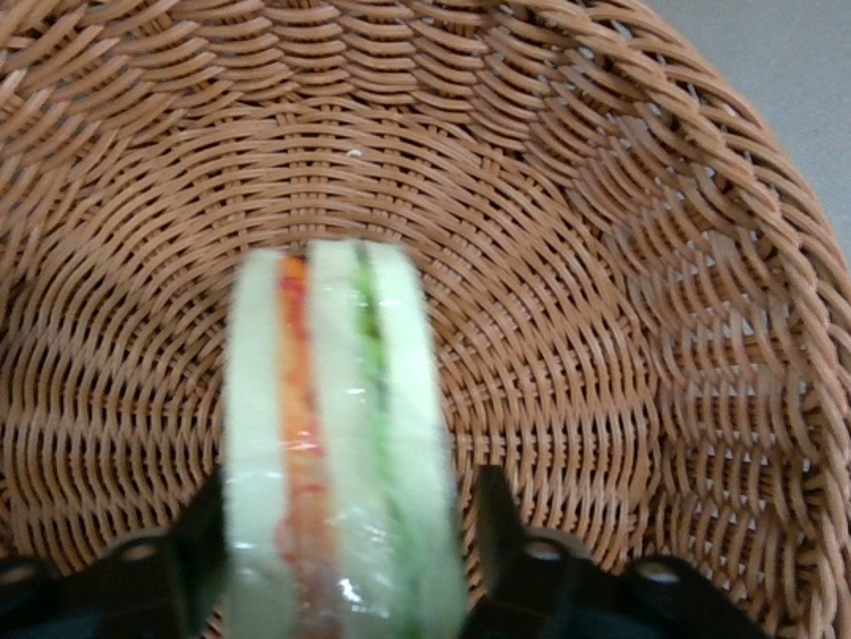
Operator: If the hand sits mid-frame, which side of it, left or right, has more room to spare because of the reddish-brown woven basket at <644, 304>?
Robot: left
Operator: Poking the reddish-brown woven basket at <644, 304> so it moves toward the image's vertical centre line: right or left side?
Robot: right
